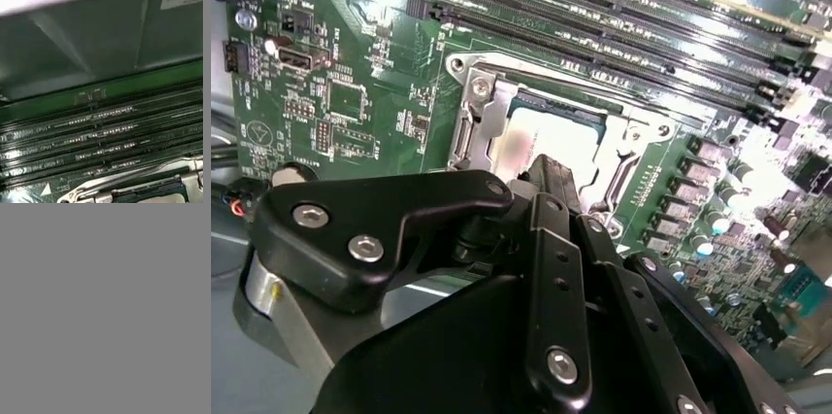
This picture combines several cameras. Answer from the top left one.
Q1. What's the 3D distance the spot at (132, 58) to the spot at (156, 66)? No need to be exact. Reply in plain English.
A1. Taking depth into account, the spot at (132, 58) and the spot at (156, 66) are 4 cm apart.

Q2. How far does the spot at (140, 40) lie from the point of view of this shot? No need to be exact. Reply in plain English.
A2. The depth of the spot at (140, 40) is 12 cm.

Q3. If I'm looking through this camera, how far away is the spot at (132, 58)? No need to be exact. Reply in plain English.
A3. In camera coordinates, the spot at (132, 58) has a depth of 15 cm.

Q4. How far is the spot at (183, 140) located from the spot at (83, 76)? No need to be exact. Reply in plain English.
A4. Going straight from the spot at (183, 140) to the spot at (83, 76) covers 7 cm.

